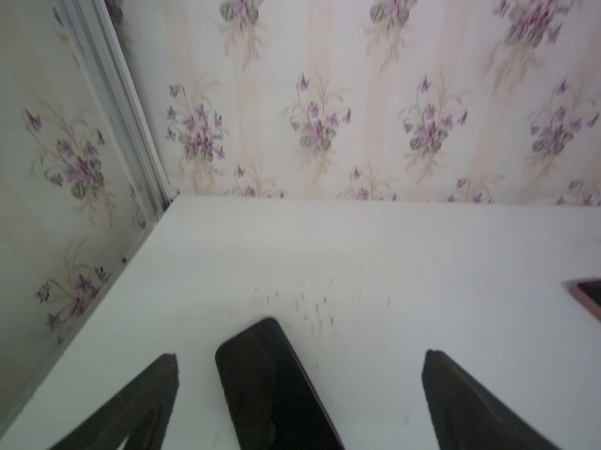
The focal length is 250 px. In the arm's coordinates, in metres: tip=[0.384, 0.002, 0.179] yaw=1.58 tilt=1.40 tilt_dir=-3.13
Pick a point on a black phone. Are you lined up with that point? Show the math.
Black phone: pixel (278, 414)
Spot straight below the gripper: below the image
Offset right in the image ≈ -0.026 m
Offset up in the image ≈ 0.038 m
Image right, in the arm's axes = (cos(yaw), sin(yaw)) = (cos(1.58), sin(1.58)) = (-0.009, 1.000)
Image up, in the arm's axes = (-sin(yaw), cos(yaw)) = (-1.000, -0.009)
Move = offset right · image right + offset up · image up = -0.026 · (-0.009, 1.000) + 0.038 · (-1.000, -0.009) = (-0.038, -0.026) m
Target = tip + move = (0.384, 0.002) + (-0.038, -0.026) = (0.346, -0.024) m
Distance to move = √((-0.038)² + (-0.026)²) = 0.046 m
Lined up (within 0.02 m)? 0.046 ≥ 0.02, so no
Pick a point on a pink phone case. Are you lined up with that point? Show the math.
Pink phone case: pixel (599, 314)
Spot straight below the gripper: below the image
Offset right in the image ≈ 0.352 m
Offset up in the image ≈ 0.133 m
Image right, in the arm's axes = (cos(yaw), sin(yaw)) = (cos(1.58), sin(1.58)) = (-0.009, 1.000)
Image up, in the arm's axes = (-sin(yaw), cos(yaw)) = (-1.000, -0.009)
Move = offset right · image right + offset up · image up = 0.352 · (-0.009, 1.000) + 0.133 · (-1.000, -0.009) = (-0.136, 0.351) m
Target = tip + move = (0.384, 0.002) + (-0.136, 0.351) = (0.248, 0.353) m
Distance to move = √((-0.136)² + 0.351²) = 0.376 m
Lined up (within 0.02 m)? 0.376 ≥ 0.02, so no
